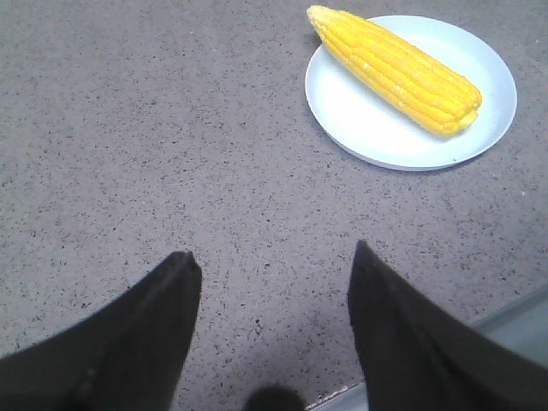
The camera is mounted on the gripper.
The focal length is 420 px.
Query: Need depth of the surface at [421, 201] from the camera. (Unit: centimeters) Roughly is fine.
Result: about 34cm
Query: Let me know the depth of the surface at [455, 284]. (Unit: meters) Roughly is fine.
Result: about 0.30m
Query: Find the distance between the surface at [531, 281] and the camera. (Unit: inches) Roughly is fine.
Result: about 12in
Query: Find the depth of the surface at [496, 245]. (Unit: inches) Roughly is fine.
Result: about 12in
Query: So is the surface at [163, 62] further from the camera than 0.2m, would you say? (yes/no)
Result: yes
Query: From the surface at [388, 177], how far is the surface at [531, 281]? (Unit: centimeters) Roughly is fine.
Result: about 13cm
